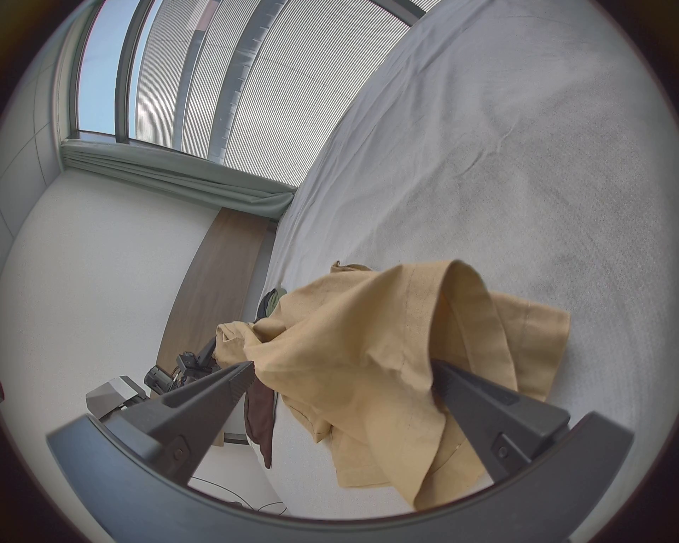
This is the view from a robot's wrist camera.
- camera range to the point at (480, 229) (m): 0.109
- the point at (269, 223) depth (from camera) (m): 1.390
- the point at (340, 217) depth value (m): 0.339
